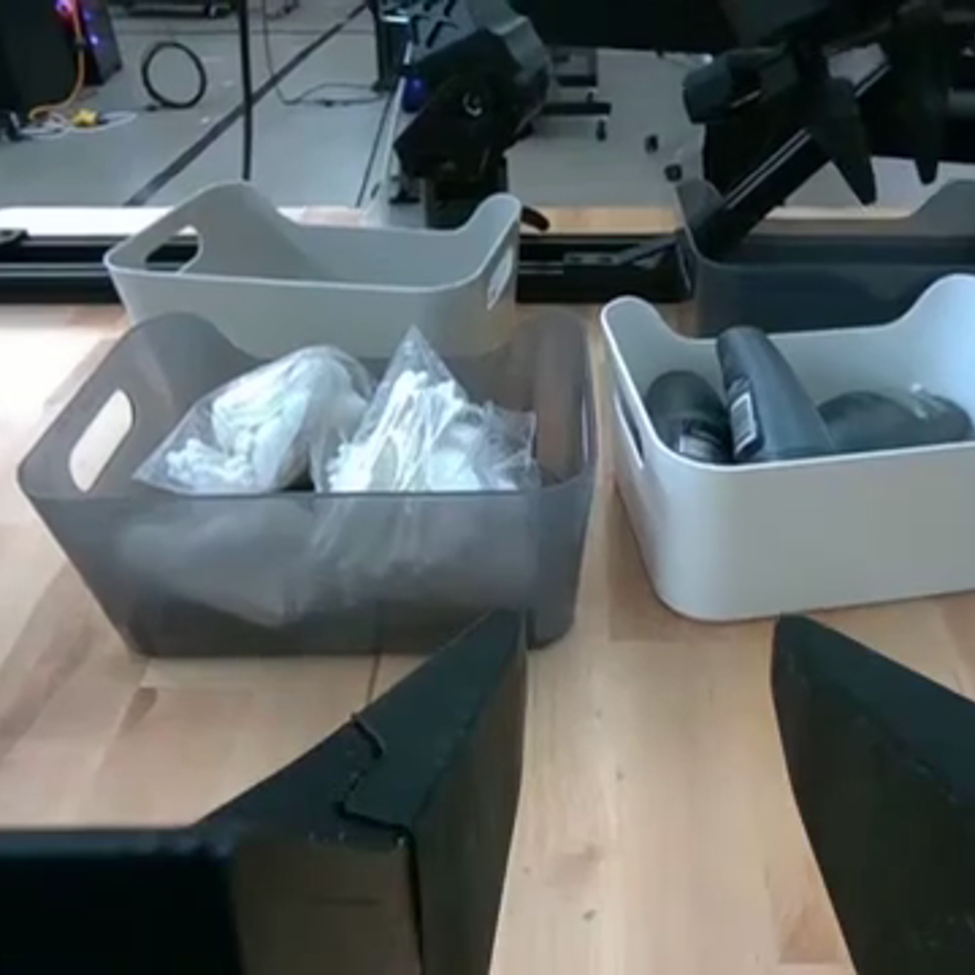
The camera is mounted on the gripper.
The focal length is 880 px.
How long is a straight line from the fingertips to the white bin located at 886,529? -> 238 mm
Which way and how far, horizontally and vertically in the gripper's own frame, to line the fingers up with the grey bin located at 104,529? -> 169 mm to the left, 56 mm down
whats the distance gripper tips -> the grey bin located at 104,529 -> 250 mm
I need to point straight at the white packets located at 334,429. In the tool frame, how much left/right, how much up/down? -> 104 mm to the left, 38 mm down
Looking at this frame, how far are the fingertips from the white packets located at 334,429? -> 262 mm
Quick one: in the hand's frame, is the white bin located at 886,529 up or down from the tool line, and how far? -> 66 mm down
